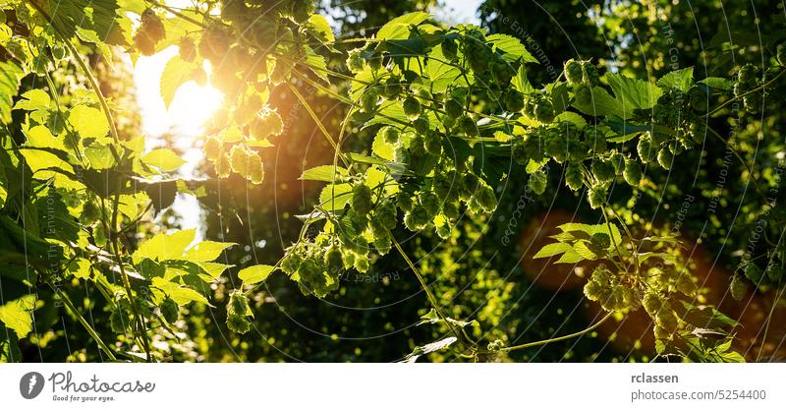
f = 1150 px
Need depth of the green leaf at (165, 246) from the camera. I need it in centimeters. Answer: 121.3 cm
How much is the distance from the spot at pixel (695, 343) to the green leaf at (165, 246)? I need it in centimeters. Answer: 56.4 cm
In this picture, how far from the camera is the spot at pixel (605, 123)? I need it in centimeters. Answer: 111.1 cm
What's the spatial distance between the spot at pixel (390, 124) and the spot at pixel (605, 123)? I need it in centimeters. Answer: 21.0 cm
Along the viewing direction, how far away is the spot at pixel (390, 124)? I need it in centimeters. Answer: 114.1 cm
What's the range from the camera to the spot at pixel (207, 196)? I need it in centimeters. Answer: 114.1 cm
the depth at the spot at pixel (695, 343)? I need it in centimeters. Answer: 120.1 cm
